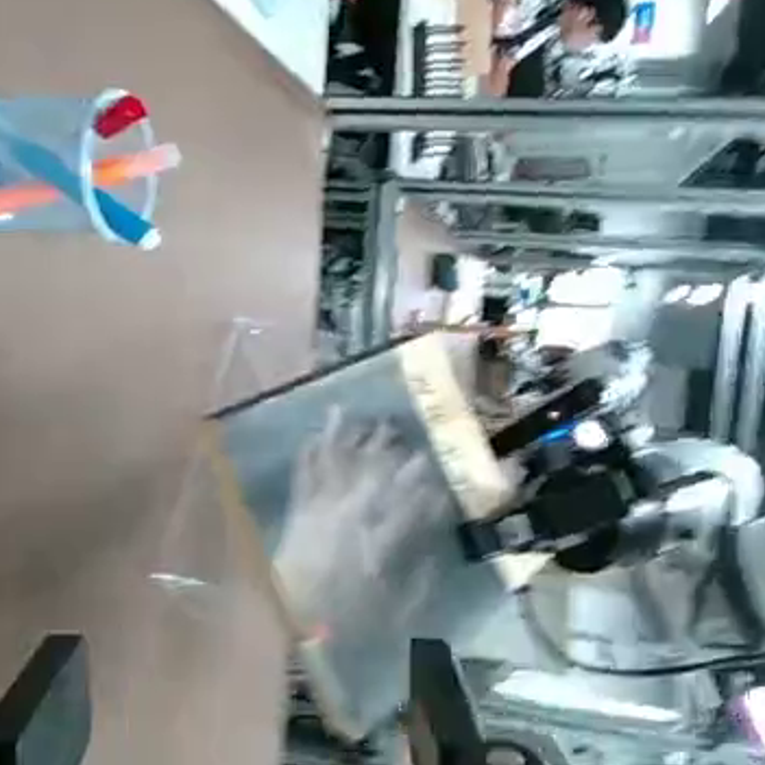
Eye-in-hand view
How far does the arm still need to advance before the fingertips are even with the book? 15.3 inches.
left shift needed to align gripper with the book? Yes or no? No.
